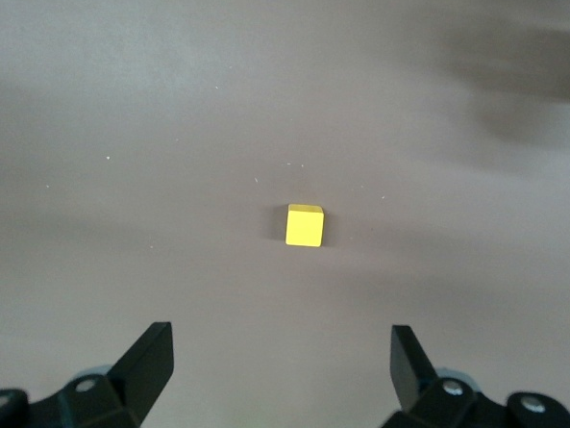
The lateral shift required before the jaws line up with the yellow block is 0.9 centimetres right.
The forward offset of the yellow block from the gripper's fingertips along the gripper's axis is 35.5 centimetres.
